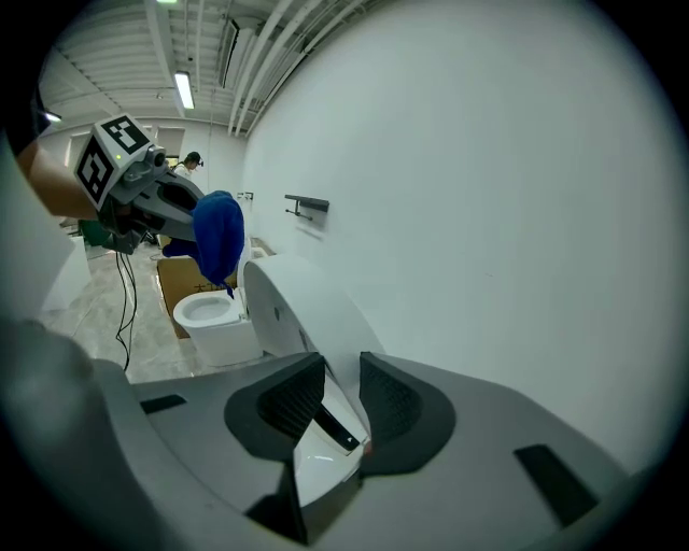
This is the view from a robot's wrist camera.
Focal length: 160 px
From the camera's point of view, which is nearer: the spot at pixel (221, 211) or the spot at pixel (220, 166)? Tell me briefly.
The spot at pixel (221, 211).
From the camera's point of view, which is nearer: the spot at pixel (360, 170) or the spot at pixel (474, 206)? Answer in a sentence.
The spot at pixel (474, 206) is nearer.
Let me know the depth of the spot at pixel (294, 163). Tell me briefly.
Around 95.4 cm.
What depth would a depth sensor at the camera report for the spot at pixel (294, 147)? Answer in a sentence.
I'd estimate 96.1 cm.
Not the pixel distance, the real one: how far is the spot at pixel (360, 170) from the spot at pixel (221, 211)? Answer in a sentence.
My estimate is 54.6 cm.
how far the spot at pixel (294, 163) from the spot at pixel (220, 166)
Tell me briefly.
roughly 341.3 cm
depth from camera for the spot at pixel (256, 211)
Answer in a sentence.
It's roughly 169.2 cm from the lens.
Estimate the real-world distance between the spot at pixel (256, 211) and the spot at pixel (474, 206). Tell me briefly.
Roughly 198.9 cm.
